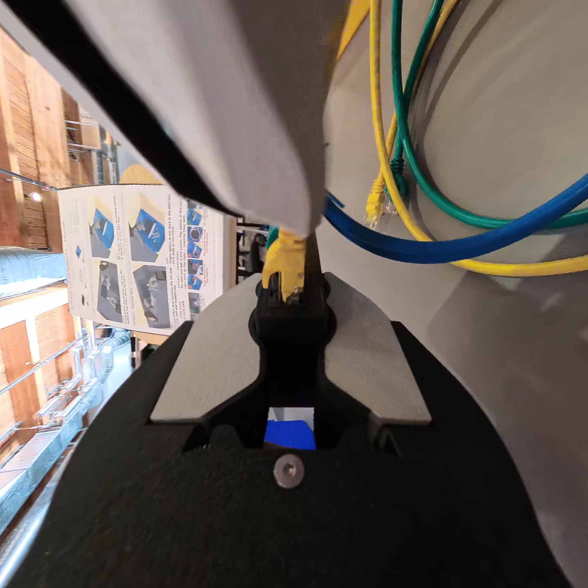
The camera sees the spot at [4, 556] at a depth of 2528 mm.
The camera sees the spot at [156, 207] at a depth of 457 mm.
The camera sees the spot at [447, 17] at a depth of 159 mm.
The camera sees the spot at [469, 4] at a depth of 147 mm.
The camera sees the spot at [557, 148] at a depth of 110 mm.
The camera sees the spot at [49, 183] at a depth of 4062 mm.
